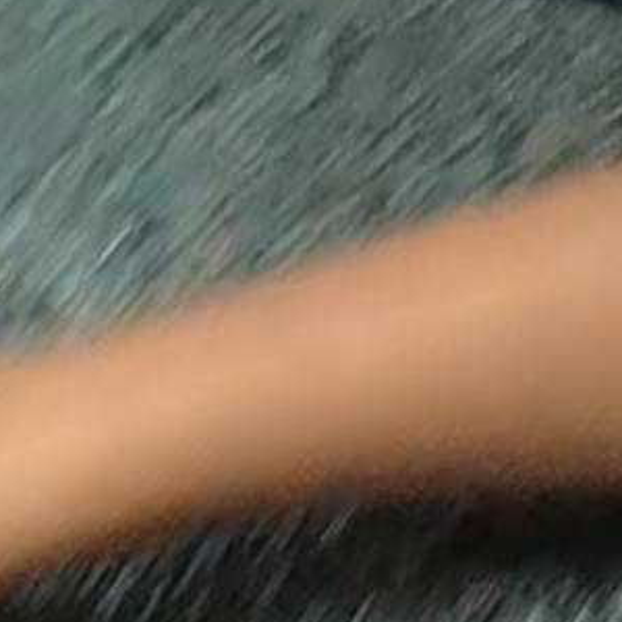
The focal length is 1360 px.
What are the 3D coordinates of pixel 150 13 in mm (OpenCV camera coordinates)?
(-50, -93, 437)

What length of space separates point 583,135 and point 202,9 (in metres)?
0.127

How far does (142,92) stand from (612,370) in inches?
7.49

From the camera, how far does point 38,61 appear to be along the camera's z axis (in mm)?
427

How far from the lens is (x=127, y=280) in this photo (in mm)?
386

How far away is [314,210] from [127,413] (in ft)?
0.424

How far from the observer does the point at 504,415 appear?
29.8cm

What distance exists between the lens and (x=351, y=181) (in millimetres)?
405

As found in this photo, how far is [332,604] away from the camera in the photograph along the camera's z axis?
0.340 metres

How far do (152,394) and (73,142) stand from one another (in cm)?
14.6

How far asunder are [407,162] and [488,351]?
125 millimetres

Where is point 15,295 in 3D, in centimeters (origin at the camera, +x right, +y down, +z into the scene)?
(-8.1, -0.4, 38.4)

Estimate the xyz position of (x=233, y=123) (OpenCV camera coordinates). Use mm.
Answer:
(-23, -56, 416)

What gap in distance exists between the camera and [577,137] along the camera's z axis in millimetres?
412

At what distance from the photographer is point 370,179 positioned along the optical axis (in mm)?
407

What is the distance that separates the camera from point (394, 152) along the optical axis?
41.0cm

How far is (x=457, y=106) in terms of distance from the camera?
41.7 centimetres
